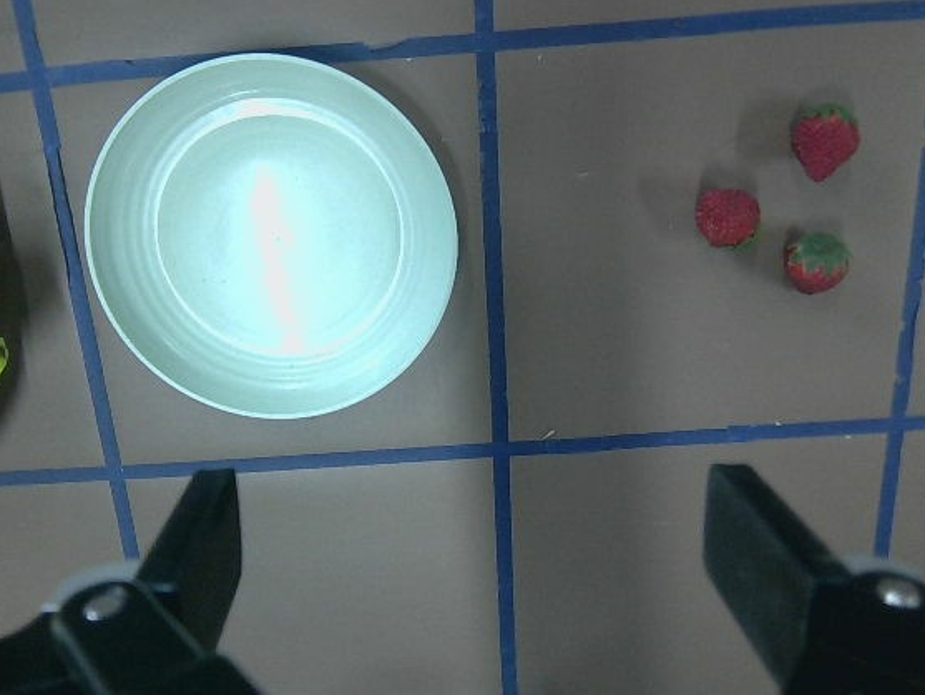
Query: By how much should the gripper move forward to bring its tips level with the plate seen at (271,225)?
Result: 27.4 cm
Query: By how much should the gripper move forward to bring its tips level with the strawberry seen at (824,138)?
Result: 25.5 cm
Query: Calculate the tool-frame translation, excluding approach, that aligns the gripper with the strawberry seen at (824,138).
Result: Right: 18.9 cm / up: 6.7 cm
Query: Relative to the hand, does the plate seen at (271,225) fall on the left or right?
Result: Left
